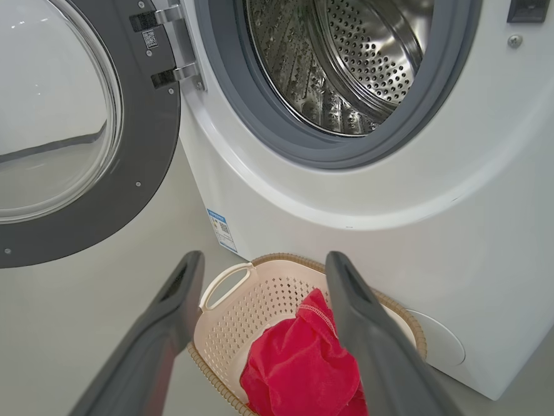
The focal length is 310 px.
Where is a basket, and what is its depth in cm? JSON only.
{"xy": [284, 275], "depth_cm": 54.0}
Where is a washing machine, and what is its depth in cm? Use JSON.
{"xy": [409, 122], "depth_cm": 29.6}
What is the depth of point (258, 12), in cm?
45.9
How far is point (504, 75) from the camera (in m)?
0.226
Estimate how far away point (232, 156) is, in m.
0.530
